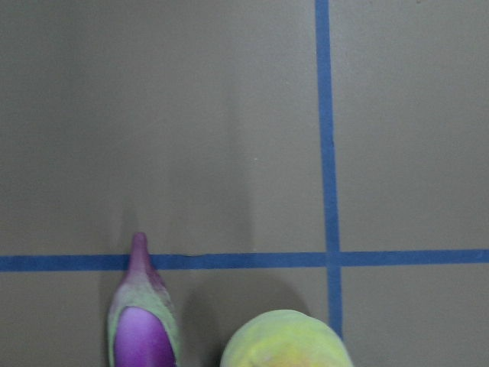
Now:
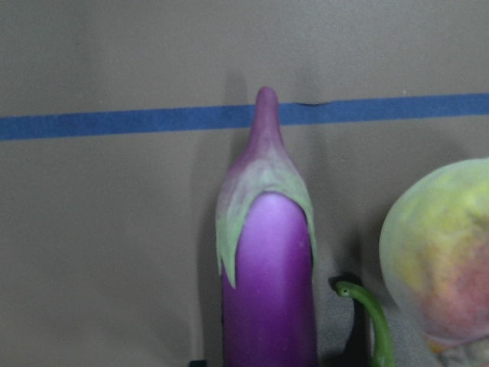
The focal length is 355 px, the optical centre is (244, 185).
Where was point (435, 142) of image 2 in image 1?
[276, 285]
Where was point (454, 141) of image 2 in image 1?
[290, 284]
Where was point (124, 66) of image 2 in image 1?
[60, 224]
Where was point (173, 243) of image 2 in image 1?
[83, 351]
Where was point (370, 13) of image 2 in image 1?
[234, 195]
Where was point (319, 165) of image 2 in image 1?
[193, 298]
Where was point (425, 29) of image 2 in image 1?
[272, 207]
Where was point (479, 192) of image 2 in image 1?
[259, 347]
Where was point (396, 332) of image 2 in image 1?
out of view
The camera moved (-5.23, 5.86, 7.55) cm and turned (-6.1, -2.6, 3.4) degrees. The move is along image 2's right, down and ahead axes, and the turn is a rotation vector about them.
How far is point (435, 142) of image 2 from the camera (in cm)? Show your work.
In image 1: (276, 285)
Lens distortion: small
Without the rotation = (276, 285) rotated by (6.1, 2.6, -3.4) degrees = (296, 243)
Parallax in x = 296 - 435 = -139 px
Pixels from centre = 296 - 244 = 52 px
Depth = (focal length * move right - pixels from centre * move ahead) / parallax = (355 * (-5.23) - 52 * 7.55) / (-139) = (-1856.65 - 392.6) / (-139) = -2249.25 / (-139) = 16.2 cm
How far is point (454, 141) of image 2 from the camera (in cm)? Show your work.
In image 1: (290, 284)
Lens distortion: small
Without the rotation = (290, 284) rotated by (6.1, 2.6, -3.4) degrees = (310, 242)
Parallax in x = 310 - 454 = -144 px
Pixels from centre = 310 - 244 = 66 px
Depth = (focal length * move right - pixels from centre * move ahead) / parallax = (355 * (-5.23) - 66 * 7.55) / (-144) = (-1856.65 - 498.3) / (-144) = -2354.95 / (-144) = 16.4 cm
